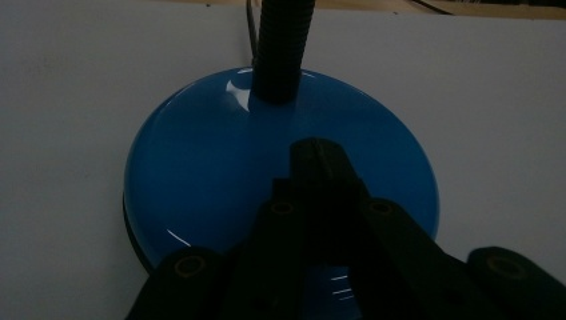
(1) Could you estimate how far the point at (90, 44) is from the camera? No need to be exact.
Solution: The camera is 20 cm from the point at (90, 44).
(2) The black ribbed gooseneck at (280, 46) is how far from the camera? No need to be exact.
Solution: Somewhere near 13 cm.
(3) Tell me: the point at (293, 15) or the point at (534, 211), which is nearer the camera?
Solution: The point at (293, 15) is nearer.
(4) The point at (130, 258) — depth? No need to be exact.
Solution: Depth: 11 cm.
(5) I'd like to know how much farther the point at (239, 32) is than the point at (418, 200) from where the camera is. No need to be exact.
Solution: Estimated 12 cm.
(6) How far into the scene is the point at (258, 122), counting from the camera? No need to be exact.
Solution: Approximately 13 cm.
